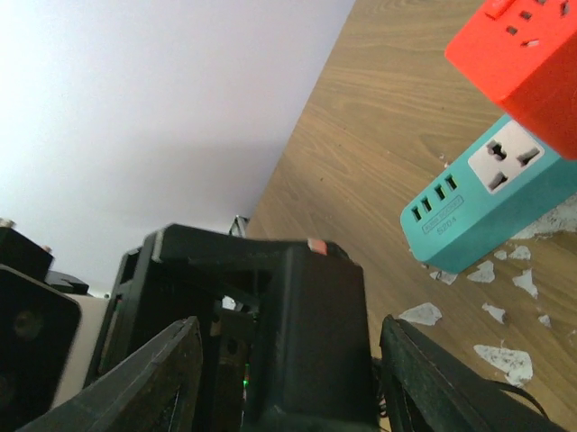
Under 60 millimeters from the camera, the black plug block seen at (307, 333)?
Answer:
No.
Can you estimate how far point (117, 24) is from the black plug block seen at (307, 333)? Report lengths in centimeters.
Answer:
About 61.1 centimeters apart.
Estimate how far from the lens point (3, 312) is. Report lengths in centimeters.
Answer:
About 9.7 centimeters from the camera.
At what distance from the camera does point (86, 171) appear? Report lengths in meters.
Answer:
0.612 meters.
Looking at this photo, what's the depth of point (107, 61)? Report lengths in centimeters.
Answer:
I'd say 55.0 centimeters.
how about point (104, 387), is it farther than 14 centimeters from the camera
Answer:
No.
